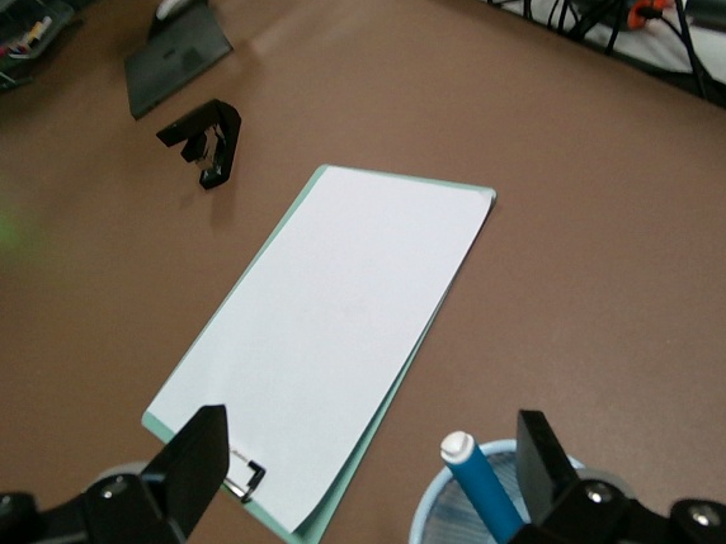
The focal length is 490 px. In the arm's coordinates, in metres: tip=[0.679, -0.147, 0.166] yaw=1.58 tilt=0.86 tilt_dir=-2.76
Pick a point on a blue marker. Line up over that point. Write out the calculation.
Blue marker: pixel (489, 496)
Spot straight below the gripper: (445, 466)
Offset right in the image ≈ 0.020 m
Offset up in the image ≈ -0.015 m
Image right, in the arm's axes = (cos(yaw), sin(yaw)) = (cos(1.58), sin(1.58)) = (-0.009, 1.000)
Image up, in the arm's axes = (-sin(yaw), cos(yaw)) = (-1.000, -0.009)
Move = offset right × image right + offset up × image up = 0.020 × (-0.009, 1.000) + (-0.015) × (-1.000, -0.009) = (0.015, 0.020) m
Goal = tip + move = (0.679, -0.147) + (0.015, 0.020) = (0.694, -0.127) m
Distance to move = √(0.015² + 0.020²) = 0.025 m
Lined up before the move (within 0.02 m)? 0.025 ≥ 0.02, so no
